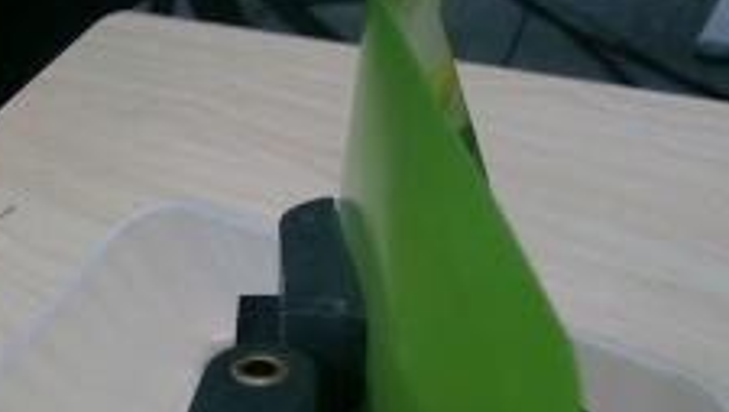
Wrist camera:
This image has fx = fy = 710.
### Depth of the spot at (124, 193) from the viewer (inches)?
About 17.5 inches

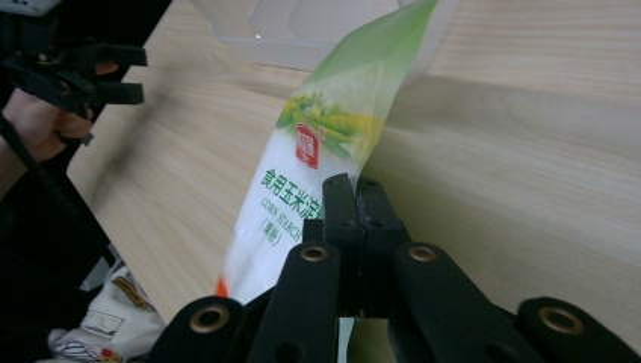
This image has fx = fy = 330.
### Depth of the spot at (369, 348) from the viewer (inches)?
About 7.2 inches

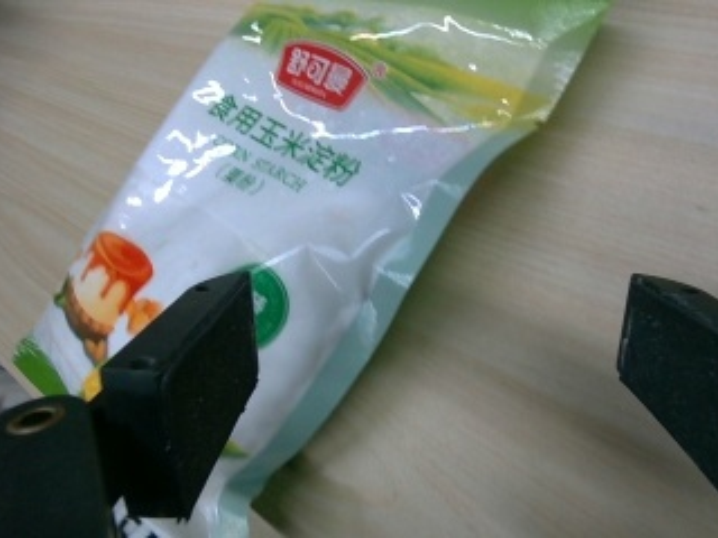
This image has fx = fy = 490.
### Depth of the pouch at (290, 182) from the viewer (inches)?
About 6.4 inches

